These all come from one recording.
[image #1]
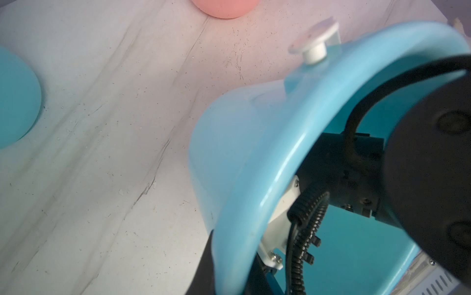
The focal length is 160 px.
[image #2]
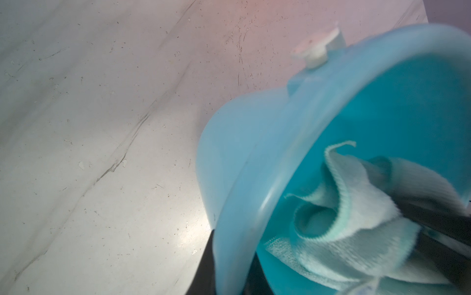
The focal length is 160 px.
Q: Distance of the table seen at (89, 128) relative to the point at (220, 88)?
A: 202 mm
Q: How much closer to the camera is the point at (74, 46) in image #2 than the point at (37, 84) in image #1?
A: 46 mm
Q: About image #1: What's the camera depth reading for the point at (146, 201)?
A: 275 mm
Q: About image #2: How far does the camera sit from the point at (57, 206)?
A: 229 mm
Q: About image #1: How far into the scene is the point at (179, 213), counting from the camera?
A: 276 mm
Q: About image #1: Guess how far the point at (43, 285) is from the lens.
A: 247 mm
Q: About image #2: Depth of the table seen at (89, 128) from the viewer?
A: 236 mm
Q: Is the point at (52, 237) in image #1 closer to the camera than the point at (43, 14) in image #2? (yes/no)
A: no
